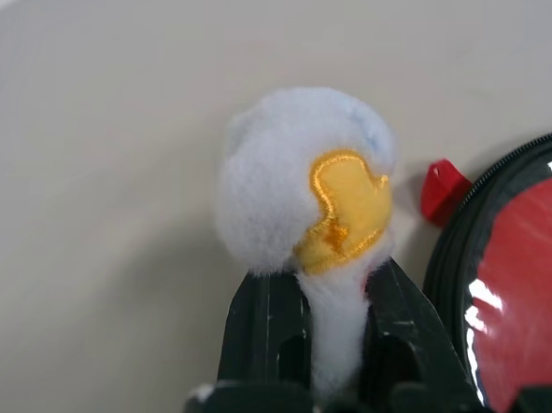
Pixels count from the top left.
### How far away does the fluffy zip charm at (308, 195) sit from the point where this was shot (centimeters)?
6.6 cm

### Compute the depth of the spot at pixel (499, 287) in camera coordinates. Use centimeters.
12.2 cm

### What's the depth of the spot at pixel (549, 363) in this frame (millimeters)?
113 mm

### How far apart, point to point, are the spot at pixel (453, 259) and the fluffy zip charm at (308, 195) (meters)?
0.087 m

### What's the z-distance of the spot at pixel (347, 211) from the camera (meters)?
0.068 m

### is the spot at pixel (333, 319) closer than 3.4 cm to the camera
No

